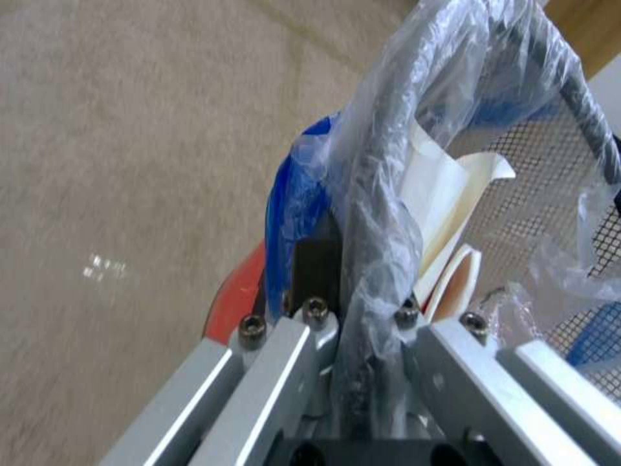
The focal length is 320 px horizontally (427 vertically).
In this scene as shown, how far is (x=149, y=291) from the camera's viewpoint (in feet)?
1.485

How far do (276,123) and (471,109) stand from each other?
1.887ft

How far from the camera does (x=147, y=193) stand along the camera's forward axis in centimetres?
50.0

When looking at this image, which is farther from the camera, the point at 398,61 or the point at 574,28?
the point at 574,28

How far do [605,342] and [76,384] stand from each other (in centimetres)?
50.2

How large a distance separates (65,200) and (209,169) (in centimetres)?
21.4

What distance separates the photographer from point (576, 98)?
150 millimetres

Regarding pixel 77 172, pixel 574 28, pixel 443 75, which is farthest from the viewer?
pixel 574 28

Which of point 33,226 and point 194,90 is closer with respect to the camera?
point 33,226

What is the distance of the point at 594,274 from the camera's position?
186mm

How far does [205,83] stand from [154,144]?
0.530 feet

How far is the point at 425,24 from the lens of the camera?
0.107 meters

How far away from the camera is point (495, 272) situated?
216 mm

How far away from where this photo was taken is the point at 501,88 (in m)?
0.152

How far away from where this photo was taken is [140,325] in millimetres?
433

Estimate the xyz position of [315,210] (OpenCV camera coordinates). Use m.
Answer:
(0.002, -0.006, 0.135)

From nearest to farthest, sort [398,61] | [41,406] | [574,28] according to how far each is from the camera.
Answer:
[398,61] < [41,406] < [574,28]

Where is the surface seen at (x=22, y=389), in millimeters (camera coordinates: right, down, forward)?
(-325, 136, 354)

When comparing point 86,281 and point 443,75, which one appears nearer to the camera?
point 443,75

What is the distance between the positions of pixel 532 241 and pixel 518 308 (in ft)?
0.117

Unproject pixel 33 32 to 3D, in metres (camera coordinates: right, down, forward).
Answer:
(-0.448, -0.237, 0.509)

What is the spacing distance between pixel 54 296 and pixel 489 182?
0.487m

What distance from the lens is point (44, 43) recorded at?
0.512 meters
